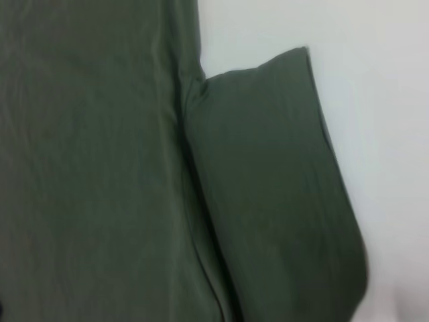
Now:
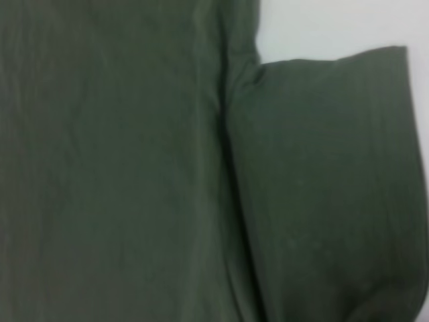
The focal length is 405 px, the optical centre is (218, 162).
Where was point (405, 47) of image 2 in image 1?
[305, 47]
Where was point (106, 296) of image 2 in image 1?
[112, 293]
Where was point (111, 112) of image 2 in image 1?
[99, 139]
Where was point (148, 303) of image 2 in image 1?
[144, 291]
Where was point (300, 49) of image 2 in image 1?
[232, 62]
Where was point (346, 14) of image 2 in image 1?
[262, 29]
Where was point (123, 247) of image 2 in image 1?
[120, 249]
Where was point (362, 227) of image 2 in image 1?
[292, 195]
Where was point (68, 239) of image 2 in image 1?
[77, 251]
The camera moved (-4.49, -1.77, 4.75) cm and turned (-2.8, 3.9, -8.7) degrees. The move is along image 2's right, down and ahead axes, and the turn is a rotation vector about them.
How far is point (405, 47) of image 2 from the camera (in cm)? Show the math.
Same point in image 1: (305, 47)
Lens distortion: small
With the camera's turn undone = (305, 47) rotated by (2.8, -3.9, 8.7) degrees = (295, 40)
Disparity in x = 295 - 405 = -110 px
Pixels from centre = 295 - 218 = 77 px
Depth = (focal length * move right - pixels from centre * move ahead) / disparity = (405 * (-4.49) - 77 * 4.75) / (-110) = (-1818.45 - 365.75) / (-110) = -2184.2 / (-110) = 19.9 cm
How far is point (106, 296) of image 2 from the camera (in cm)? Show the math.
Same point in image 1: (112, 293)
Lens distortion: small
With the camera's turn undone = (112, 293) rotated by (2.8, -3.9, 8.7) degrees = (66, 254)
Disparity in y = 254 - 296 = -42 px
Pixels from centre = 254 - 162 = 92 px
Depth = (focal length * move down - pixels from centre * move ahead) / disparity = (405 * (-1.77) - 92 * 4.75) / (-42) = (-716.85 - 437) / (-42) = -1153.85 / (-42) = 27.5 cm
